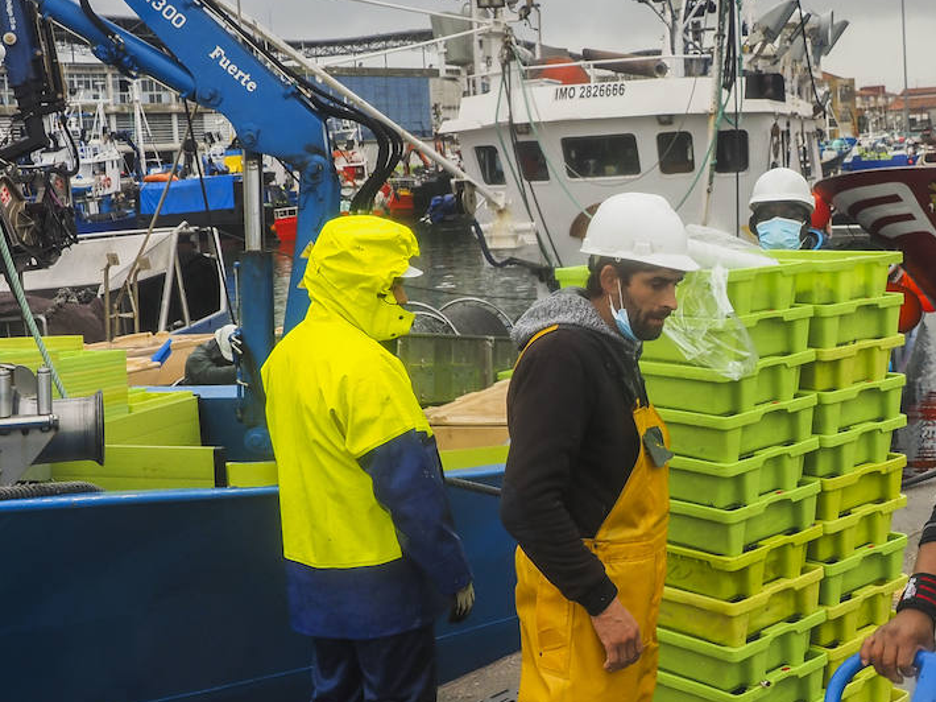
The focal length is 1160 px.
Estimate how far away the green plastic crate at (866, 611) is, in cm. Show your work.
Opposite edges: (819, 631), (903, 586)
True span ≈ 30.0 cm
Span in the image = sqrt((903 - 819)^2 + (631 - 586)^2) = 95 px
Depth = focal length * true span / span in the image = 1160 * 30.0 / 95 = 366.3 cm
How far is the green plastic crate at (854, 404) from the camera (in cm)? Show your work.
Opposite edges: (814, 416), (901, 394)
True span ≈ 28.1 cm
Span in the image = sqrt((901 - 814)^2 + (416 - 394)^2) = 90 px
Depth = focal length * true span / span in the image = 1160 * 28.1 / 90 = 362.2 cm
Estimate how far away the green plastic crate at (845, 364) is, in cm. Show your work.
Opposite edges: (801, 388), (902, 338)
True span ≈ 34.0 cm
Span in the image = sqrt((902 - 801)^2 + (388 - 338)^2) = 113 px
Depth = focal length * true span / span in the image = 1160 * 34.0 / 113 = 349.0 cm
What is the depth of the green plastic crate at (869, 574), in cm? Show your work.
Opposite edges: (820, 588), (906, 549)
True span ≈ 29.7 cm
Span in the image = sqrt((906 - 820)^2 + (588 - 549)^2) = 94 px
Depth = focal length * true span / span in the image = 1160 * 29.7 / 94 = 366.5 cm
